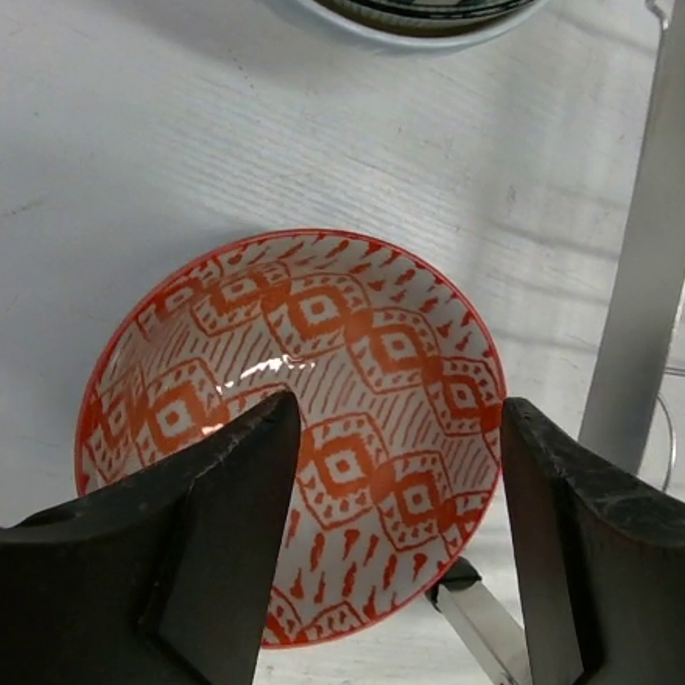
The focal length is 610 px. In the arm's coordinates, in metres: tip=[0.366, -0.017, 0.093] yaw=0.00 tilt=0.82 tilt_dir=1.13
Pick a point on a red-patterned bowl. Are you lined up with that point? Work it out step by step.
Red-patterned bowl: pixel (355, 338)
Where the gripper would land if lowered vertically: (337, 370)
Gap right in the picture ~ 0.005 m
Gap up in the picture ~ 0.010 m
Picture right, in the arm's axes = (cos(yaw), sin(yaw)) = (cos(0.00), sin(0.00)) = (1.000, 0.000)
Picture up, in the arm's axes = (-sin(yaw), cos(yaw)) = (0.000, 1.000)
Move = gap right * picture right + gap up * picture up = 0.005 * (1.000, 0.000) + 0.010 * (0.000, 1.000) = (0.005, 0.010) m
New position = tip + move = (0.366, -0.017) + (0.005, 0.010) = (0.371, -0.007) m
Length of the move = sqrt(0.005**2 + 0.010**2) = 0.011 m
Lined up (within 0.02 m)? 0.011 < 0.02, so yes
